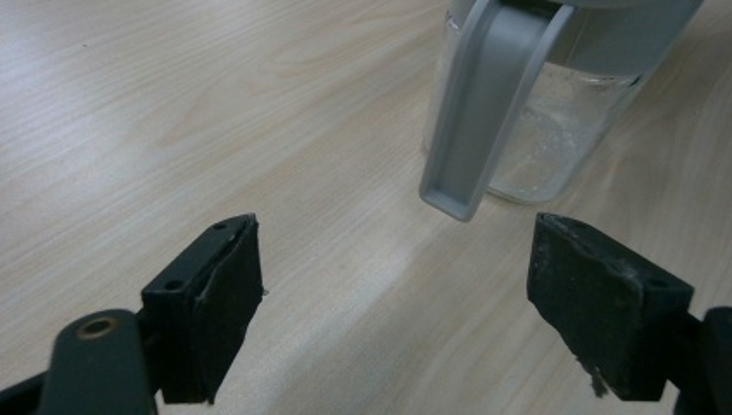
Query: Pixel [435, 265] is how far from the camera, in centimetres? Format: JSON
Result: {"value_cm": 14.8}
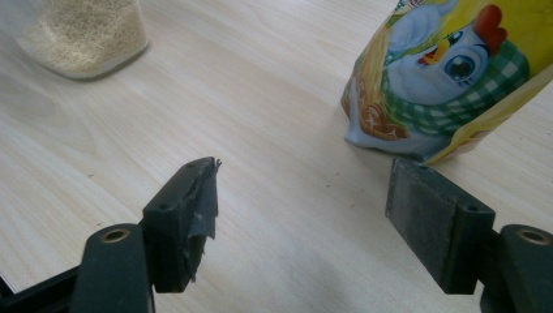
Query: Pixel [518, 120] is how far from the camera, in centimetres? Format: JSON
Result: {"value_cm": 21.3}
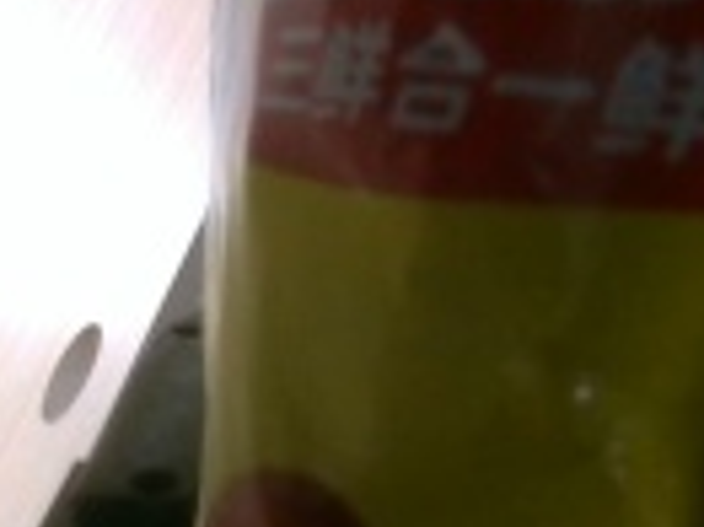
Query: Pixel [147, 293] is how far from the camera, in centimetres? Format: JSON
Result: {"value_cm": 58.3}
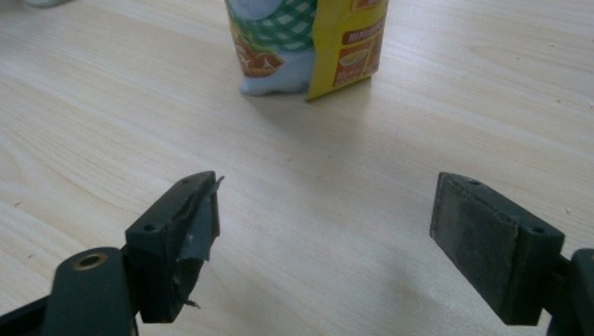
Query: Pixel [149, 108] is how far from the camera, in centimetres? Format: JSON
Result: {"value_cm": 17.0}
